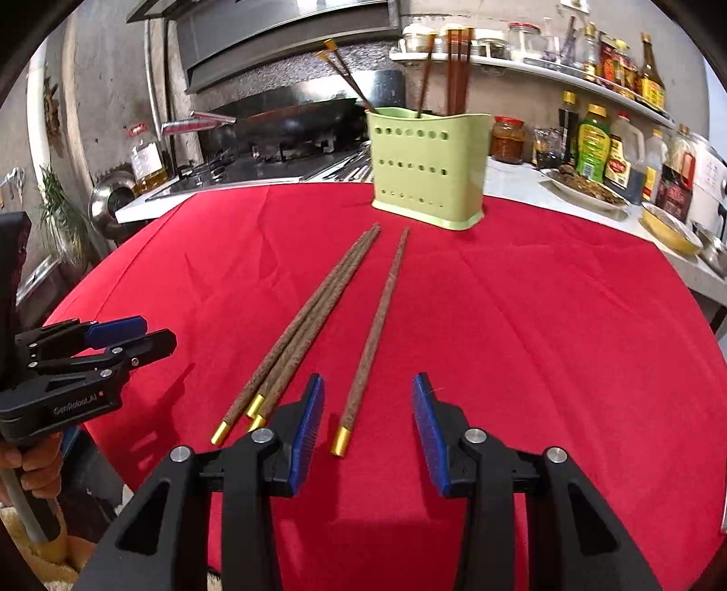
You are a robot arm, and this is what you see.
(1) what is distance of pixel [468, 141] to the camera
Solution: 0.247 m.
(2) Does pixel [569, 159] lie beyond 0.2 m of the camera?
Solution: Yes.
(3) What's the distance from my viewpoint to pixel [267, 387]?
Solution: 0.160 m.
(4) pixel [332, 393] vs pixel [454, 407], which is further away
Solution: Pixel [332, 393].
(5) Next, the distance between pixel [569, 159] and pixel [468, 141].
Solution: 0.597 m.
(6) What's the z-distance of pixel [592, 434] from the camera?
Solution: 0.112 m.
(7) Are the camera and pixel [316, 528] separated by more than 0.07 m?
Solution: Yes.
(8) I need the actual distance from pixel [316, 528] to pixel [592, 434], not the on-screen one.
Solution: 0.165 m.
